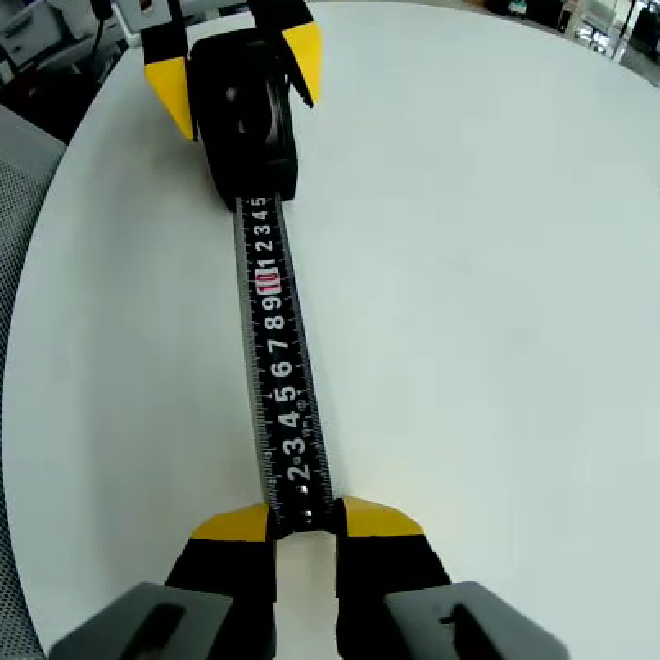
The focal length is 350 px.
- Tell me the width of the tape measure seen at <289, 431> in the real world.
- Best guess: 2.3 cm.
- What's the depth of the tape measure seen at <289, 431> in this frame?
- Its depth is about 12.4 cm.
